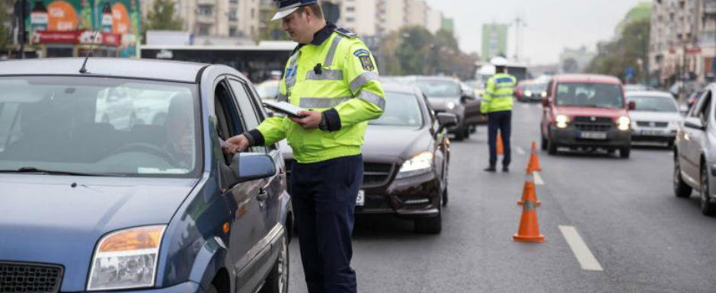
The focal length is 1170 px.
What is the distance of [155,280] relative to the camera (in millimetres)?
4316

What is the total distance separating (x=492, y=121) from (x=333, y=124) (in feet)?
45.6

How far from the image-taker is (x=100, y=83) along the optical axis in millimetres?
5598

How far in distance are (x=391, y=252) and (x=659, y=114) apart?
20.0m

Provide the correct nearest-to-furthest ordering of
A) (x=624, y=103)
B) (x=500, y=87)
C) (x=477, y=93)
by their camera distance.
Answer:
(x=500, y=87) < (x=624, y=103) < (x=477, y=93)

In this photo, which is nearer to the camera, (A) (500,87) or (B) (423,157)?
(B) (423,157)

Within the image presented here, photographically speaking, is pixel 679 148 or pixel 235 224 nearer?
pixel 235 224

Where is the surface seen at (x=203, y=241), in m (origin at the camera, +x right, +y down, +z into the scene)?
(-0.62, 0.38, 4.69)

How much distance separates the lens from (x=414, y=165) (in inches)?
419

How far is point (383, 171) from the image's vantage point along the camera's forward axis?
10.5 meters

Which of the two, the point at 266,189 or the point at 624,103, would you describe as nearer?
the point at 266,189

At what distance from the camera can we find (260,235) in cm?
592

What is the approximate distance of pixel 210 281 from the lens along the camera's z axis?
4656mm

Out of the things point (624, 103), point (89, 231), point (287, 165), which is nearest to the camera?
point (89, 231)

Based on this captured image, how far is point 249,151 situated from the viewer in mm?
6285

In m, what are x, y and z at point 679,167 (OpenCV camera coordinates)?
(4.21, 0.27, 15.25)

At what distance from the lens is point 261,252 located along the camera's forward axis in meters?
5.90

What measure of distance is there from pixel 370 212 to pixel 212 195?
5.49 metres

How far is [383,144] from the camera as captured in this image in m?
10.9

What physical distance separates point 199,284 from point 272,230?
5.84ft

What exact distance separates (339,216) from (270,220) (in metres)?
0.81

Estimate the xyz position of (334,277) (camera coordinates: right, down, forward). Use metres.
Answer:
(-0.11, 0.63, 5.58)

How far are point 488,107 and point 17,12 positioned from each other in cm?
863
